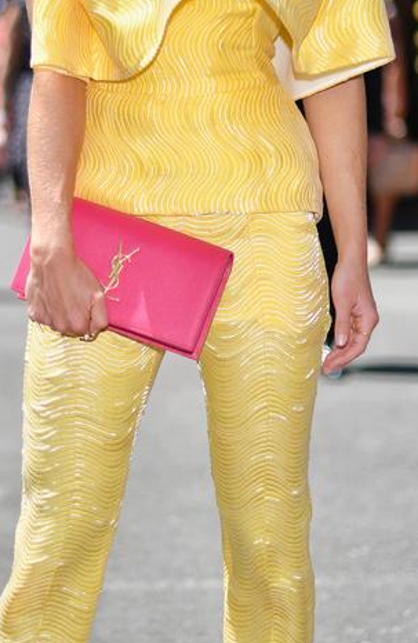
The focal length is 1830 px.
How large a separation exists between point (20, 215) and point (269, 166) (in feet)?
46.3

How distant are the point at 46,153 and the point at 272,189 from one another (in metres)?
0.34

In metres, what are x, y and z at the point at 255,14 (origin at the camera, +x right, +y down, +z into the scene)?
(0.07, -0.45, 2.67)

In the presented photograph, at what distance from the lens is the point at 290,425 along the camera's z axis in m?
2.79

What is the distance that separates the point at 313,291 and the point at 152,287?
10.9 inches

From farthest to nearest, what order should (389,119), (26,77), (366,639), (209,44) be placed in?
(26,77) → (389,119) → (366,639) → (209,44)

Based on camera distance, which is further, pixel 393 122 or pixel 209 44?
pixel 393 122

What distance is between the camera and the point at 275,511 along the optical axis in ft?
9.22

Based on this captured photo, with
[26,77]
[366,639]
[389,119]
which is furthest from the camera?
[26,77]

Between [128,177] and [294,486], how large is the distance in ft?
1.77

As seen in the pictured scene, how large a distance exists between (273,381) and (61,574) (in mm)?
431

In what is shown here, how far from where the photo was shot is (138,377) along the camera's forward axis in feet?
9.04

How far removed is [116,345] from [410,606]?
2248 millimetres

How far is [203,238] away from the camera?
107 inches

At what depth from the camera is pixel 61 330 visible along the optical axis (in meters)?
2.67

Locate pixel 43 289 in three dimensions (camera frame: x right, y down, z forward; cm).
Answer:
(-24, -5, 268)

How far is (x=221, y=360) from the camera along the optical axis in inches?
109

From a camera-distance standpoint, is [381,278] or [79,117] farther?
[381,278]

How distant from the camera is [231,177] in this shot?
271cm

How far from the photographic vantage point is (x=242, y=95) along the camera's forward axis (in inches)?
106

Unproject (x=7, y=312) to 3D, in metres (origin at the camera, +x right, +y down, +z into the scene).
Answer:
(-1.12, -0.05, 10.18)

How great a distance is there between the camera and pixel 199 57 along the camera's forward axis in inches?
105

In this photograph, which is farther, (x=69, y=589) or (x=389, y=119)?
(x=389, y=119)
